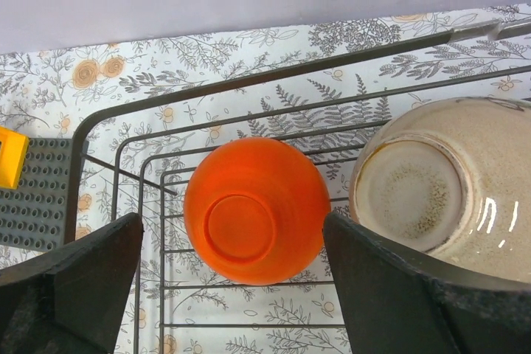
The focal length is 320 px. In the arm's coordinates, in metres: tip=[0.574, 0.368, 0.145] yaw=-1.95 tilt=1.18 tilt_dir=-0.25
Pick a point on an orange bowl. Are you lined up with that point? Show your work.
Orange bowl: at (257, 206)
Going straight down, the gripper lands at: (257, 232)
Error right in the picture: about 0.001 m
Error up in the picture: about 0.016 m
Picture right, in the arm's axes = (cos(yaw), sin(yaw)) = (cos(-1.95), sin(-1.95)) = (-0.370, -0.929)
Picture up, in the arm's axes = (-sin(yaw), cos(yaw)) = (0.929, -0.370)
Move = error right * picture right + error up * picture up = 0.001 * (-0.370, -0.929) + 0.016 * (0.929, -0.370) = (0.014, -0.007) m
New position = tip + move = (0.574, 0.368) + (0.014, -0.007) = (0.588, 0.361) m
Distance to move = sqrt(0.014^2 + (-0.007)^2) = 0.016 m
Lined up (within 0.02 m)? 0.016 < 0.02, so yes
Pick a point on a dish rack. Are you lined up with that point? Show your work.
Dish rack: at (492, 29)
Going straight down, the gripper lands at: (257, 232)
Error right in the picture: about 0.135 m
Error up in the picture: about 0.100 m
Picture right, in the arm's axes = (cos(yaw), sin(yaw)) = (cos(-1.95), sin(-1.95)) = (-0.370, -0.929)
Picture up, in the arm's axes = (-sin(yaw), cos(yaw)) = (0.929, -0.370)
Move = error right * picture right + error up * picture up = 0.135 * (-0.370, -0.929) + 0.100 * (0.929, -0.370) = (0.043, -0.162) m
New position = tip + move = (0.574, 0.368) + (0.043, -0.162) = (0.617, 0.206) m
Distance to move = sqrt(0.043^2 + (-0.162)^2) = 0.168 m
Lined up (within 0.02 m)? 0.168 >= 0.02, so no
